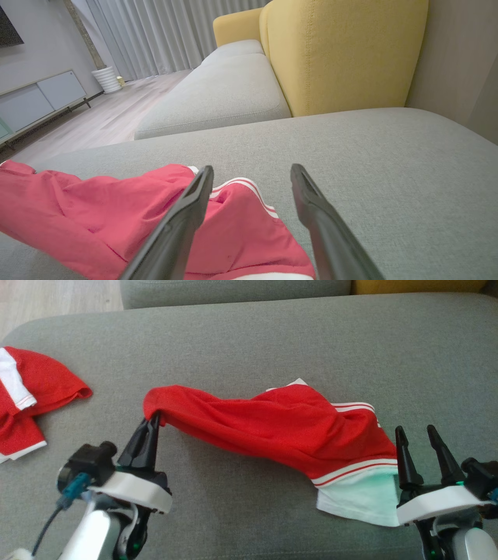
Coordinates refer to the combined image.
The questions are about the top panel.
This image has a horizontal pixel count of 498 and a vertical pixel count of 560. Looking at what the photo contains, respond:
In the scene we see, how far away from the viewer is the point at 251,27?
2.45 meters

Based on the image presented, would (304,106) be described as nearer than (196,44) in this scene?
Yes

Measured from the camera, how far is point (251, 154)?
336 mm

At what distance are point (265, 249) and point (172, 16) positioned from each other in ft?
13.39

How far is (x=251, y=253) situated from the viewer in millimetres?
183

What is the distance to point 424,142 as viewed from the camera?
30.1cm

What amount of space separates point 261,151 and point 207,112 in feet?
1.22

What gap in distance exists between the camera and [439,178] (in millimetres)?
239

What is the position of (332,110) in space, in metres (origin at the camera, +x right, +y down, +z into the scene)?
(0.237, -0.131, 0.546)

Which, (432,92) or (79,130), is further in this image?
(79,130)

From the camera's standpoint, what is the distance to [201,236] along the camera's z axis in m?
0.17

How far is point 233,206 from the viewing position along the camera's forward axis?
0.592 ft

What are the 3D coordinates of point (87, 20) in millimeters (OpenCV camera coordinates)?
(-2691, -2243, 3034)

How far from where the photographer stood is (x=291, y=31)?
0.54m

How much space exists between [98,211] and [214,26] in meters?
2.96

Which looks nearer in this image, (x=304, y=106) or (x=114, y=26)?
(x=304, y=106)

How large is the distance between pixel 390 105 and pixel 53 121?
3450 millimetres
